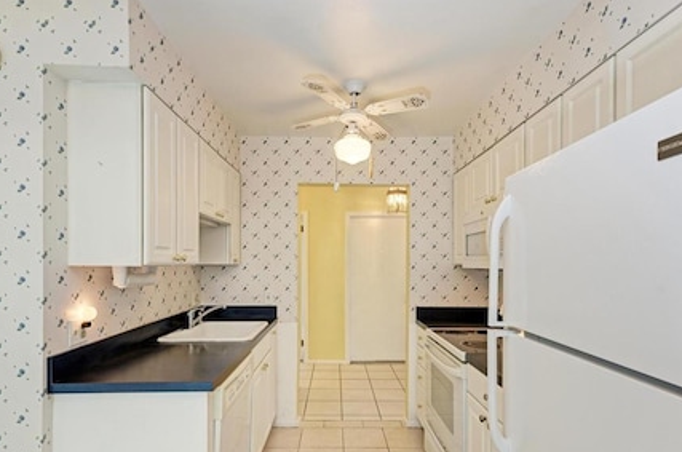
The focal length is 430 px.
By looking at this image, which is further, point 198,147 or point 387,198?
point 387,198

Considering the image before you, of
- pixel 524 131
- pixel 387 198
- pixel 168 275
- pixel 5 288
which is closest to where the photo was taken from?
pixel 5 288

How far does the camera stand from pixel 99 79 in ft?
5.88

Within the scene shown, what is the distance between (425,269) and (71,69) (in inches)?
108

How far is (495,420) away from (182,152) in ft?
6.20

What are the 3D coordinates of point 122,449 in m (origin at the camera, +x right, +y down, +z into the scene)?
(-0.86, 0.88, 1.59)

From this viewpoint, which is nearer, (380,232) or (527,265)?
(527,265)

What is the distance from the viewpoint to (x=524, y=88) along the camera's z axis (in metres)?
2.27

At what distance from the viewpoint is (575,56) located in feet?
5.96

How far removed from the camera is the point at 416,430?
10.9 feet

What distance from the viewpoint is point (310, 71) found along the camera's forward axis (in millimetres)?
2433

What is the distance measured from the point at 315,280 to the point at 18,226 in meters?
4.17

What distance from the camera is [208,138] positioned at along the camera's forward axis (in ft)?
8.96

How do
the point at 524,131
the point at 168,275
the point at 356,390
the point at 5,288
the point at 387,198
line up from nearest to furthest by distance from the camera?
1. the point at 5,288
2. the point at 524,131
3. the point at 168,275
4. the point at 356,390
5. the point at 387,198

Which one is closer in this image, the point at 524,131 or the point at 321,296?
the point at 524,131

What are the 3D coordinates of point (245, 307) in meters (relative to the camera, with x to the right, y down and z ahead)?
(-0.81, 0.69, 3.51)

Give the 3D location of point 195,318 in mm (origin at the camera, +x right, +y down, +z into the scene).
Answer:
(-1108, 712, 3171)

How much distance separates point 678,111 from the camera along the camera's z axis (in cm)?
63

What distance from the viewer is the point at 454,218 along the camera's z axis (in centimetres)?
353

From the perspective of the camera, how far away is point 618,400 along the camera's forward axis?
0.71 metres

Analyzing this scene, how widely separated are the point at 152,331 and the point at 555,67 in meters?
2.55

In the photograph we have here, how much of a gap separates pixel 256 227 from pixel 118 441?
2165 mm

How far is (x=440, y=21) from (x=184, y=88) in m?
1.33
